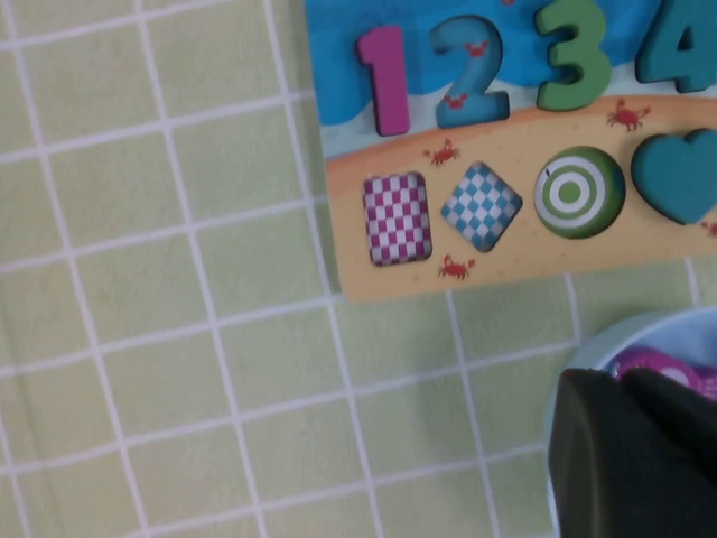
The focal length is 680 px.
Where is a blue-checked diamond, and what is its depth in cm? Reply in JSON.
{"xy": [481, 205], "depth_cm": 25.4}
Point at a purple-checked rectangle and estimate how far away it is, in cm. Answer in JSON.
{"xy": [397, 218], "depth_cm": 25.5}
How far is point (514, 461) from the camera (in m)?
0.267
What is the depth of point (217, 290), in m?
0.261
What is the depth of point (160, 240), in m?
0.259
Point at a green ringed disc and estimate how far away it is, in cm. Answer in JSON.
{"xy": [579, 192], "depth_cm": 25.5}
